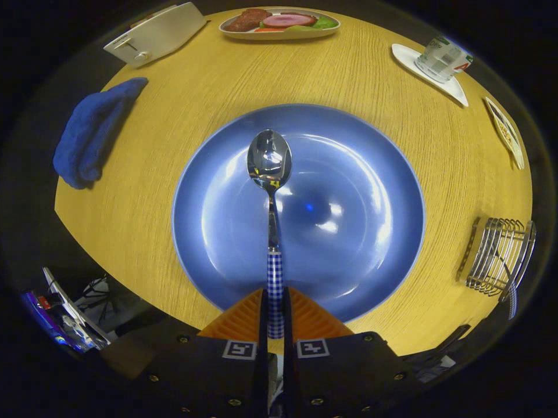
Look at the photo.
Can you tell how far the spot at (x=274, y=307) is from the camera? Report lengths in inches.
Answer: Close to 4.7 in.
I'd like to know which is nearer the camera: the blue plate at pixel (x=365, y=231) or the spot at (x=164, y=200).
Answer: the blue plate at pixel (x=365, y=231)
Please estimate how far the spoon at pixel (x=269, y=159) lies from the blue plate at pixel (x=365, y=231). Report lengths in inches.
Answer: Somewhere around 4.0 in.
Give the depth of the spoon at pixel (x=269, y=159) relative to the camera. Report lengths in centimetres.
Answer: Close to 14.0 cm.
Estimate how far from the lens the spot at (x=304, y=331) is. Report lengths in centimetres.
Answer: Around 7.7 cm.
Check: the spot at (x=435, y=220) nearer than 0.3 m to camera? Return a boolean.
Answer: True
